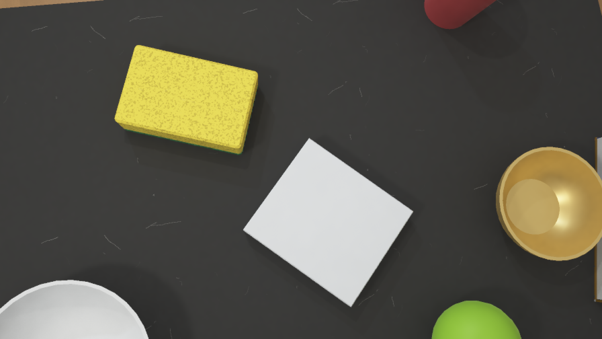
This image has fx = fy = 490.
Question: Is the sponge at 187,99 less than 30 cm out from the lens?
A: Yes
B: No
Answer: B

Question: dist the sponge at 187,99 to the bowl at 551,204?
A: 14 cm
B: 23 cm
C: 36 cm
D: 58 cm
Answer: C

Question: Measure the straight-line distance from the box at 328,222 to point 44,235.
A: 3 cm
B: 26 cm
C: 6 cm
D: 13 cm
Answer: B

Question: From the camera, how far is the bowl at 551,204?
A: 48 cm
B: 75 cm
Answer: A

Question: Can you tell how far the box at 328,222 is from the camera?
A: 91 cm
B: 44 cm
C: 22 cm
D: 11 cm
Answer: B

Question: What depth does the camera see point 393,186 at?
A: 28 cm
B: 48 cm
Answer: B

Question: Looking at this photo, what's the depth of point 356,241?
A: 90 cm
B: 44 cm
Answer: B

